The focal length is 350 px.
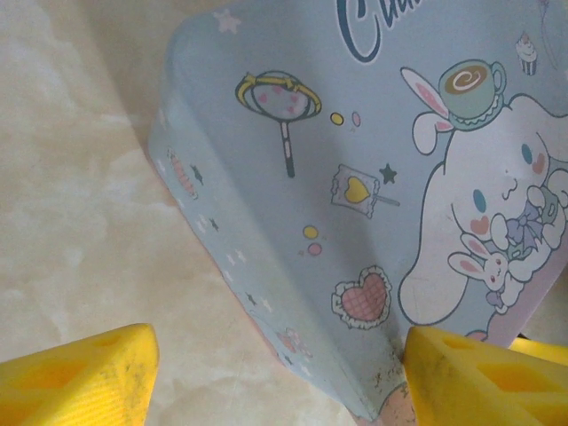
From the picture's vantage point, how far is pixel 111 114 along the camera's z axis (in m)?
0.137

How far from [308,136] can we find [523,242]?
3.61 inches

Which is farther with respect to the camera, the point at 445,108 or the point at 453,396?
the point at 445,108

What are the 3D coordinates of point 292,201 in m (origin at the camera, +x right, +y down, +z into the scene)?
(0.003, -0.003, 0.083)

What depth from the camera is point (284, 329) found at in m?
0.114

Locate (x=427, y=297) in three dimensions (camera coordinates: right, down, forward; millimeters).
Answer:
(43, 24, 100)

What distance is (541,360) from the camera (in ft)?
0.237

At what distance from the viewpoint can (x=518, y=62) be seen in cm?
13.0

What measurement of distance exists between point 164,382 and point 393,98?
0.429 ft

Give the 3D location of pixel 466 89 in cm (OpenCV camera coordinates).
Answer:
(6.3, -4.2, 11.5)

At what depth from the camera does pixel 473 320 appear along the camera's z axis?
0.108 meters

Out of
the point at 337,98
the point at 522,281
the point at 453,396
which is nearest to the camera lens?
the point at 453,396

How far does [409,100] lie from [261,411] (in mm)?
137

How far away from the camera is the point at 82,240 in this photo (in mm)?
128

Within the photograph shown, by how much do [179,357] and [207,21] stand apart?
0.394 feet

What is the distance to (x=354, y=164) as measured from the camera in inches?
3.64

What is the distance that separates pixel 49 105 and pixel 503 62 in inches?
6.60

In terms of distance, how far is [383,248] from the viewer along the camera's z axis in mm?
95

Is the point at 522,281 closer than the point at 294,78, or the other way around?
the point at 294,78

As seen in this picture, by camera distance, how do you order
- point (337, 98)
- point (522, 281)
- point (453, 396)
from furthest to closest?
point (522, 281), point (337, 98), point (453, 396)

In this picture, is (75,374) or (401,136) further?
(401,136)

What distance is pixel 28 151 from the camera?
123 millimetres
